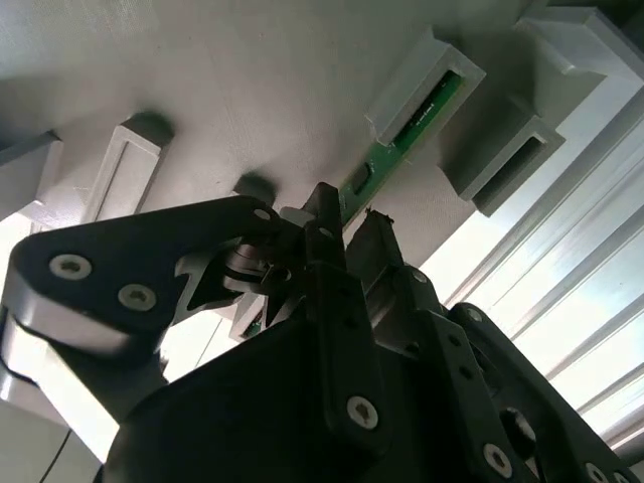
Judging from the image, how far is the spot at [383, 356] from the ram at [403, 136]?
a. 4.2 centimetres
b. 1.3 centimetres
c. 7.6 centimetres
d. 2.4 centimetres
c. 7.6 centimetres

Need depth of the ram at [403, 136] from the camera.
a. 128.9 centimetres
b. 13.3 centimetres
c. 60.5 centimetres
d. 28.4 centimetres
b. 13.3 centimetres

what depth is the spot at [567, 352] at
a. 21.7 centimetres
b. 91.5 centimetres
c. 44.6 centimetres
a. 21.7 centimetres

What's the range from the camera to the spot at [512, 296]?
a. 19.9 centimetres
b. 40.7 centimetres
a. 19.9 centimetres

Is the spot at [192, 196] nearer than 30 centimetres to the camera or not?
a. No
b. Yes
b. Yes

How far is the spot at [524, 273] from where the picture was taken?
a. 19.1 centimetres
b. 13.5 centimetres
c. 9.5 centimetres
a. 19.1 centimetres

